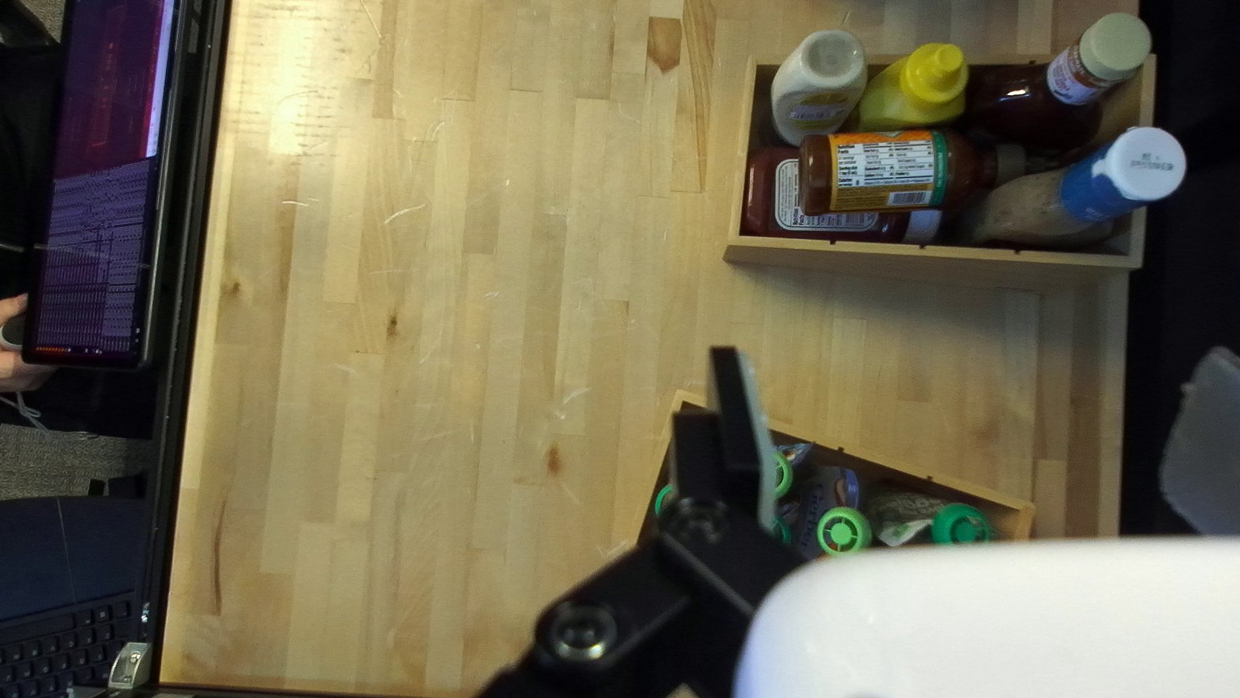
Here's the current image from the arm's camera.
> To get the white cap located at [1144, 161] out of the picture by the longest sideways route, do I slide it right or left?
Left.
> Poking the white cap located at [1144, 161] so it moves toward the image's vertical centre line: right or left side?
Right.
